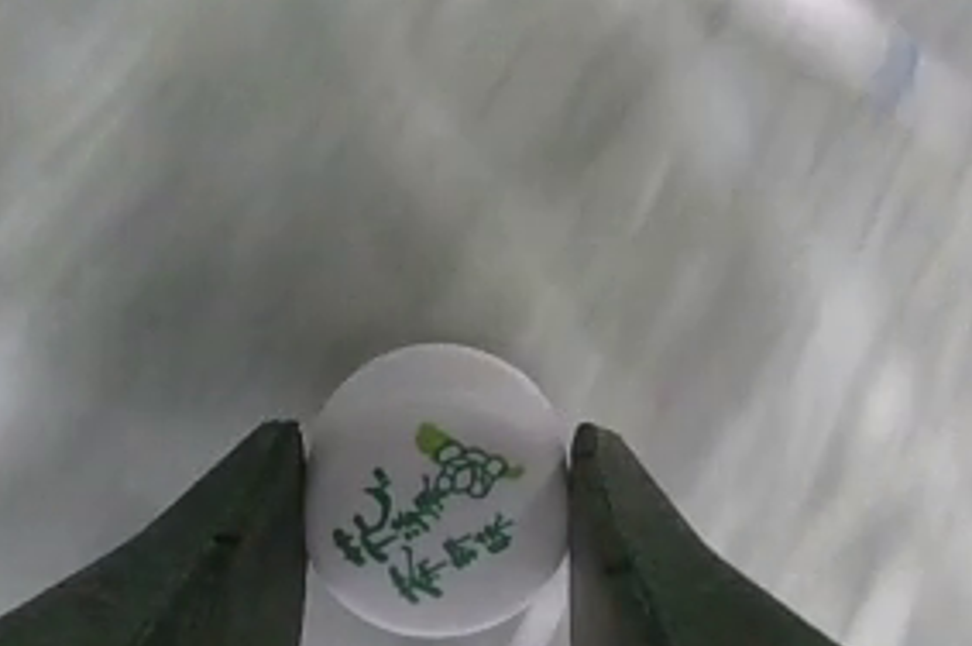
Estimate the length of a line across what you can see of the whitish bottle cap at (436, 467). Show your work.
Physical size ~ 3.1 cm
Edge pixels: (436, 345), (436, 633)
Size in the image = 633 - 345 = 288 px
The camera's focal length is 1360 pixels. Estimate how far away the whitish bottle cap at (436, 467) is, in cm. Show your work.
Depth = focal length * physical size / size in the image = 1360 * 3.1 / 288 = 14.6 cm
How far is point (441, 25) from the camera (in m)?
0.145
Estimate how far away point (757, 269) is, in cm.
16.2
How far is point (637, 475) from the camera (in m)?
0.122
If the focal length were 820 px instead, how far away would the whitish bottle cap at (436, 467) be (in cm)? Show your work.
Depth = focal length * physical size / size in the image = 820 * 3.1 / 288 = 8.8 cm
